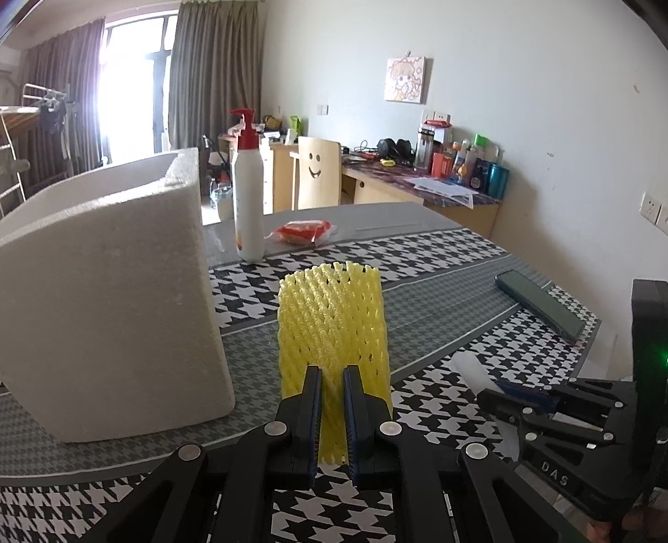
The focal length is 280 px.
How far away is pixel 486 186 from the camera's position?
3.494 feet

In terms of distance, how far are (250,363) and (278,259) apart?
7.05 inches

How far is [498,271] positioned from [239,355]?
0.418m

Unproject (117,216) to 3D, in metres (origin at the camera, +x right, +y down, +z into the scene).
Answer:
(-0.082, -0.024, 0.082)

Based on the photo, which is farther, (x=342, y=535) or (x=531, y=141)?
(x=531, y=141)

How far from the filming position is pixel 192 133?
2876 mm

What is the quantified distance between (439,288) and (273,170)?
1.635 metres

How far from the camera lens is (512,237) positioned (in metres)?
1.063

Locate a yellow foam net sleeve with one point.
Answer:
[334,324]

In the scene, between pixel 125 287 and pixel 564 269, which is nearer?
pixel 125 287

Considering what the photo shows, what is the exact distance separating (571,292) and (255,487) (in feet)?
4.197

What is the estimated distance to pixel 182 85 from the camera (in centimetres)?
249.5

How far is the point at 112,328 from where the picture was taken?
0.330ft

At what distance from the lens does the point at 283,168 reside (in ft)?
5.756

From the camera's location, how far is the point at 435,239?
19.65 inches

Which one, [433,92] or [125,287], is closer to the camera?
[125,287]

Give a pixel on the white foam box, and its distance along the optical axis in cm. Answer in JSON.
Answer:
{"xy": [97, 304], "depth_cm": 9.2}

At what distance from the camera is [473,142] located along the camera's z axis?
108.3 centimetres

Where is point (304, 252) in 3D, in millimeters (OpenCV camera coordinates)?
(-42, -28, 400)
